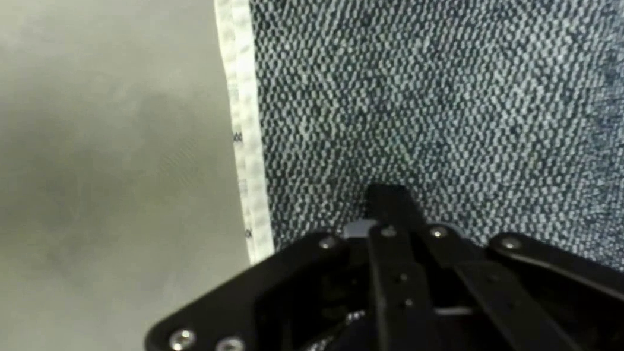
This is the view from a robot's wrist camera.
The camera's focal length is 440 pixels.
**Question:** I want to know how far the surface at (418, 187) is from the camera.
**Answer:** 18.5 cm or so.

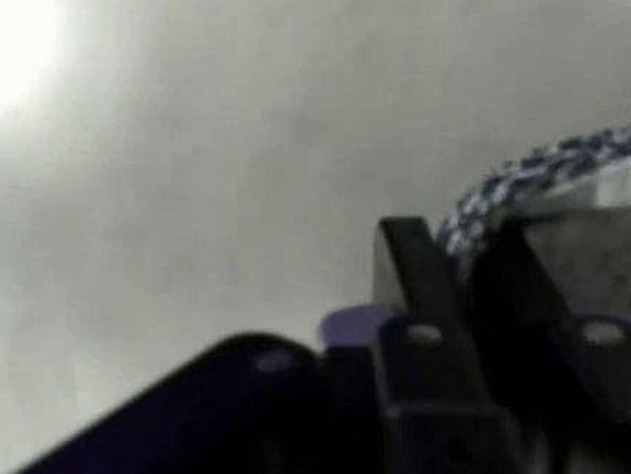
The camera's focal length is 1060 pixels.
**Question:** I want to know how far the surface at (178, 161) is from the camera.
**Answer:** 35.4 cm or so.

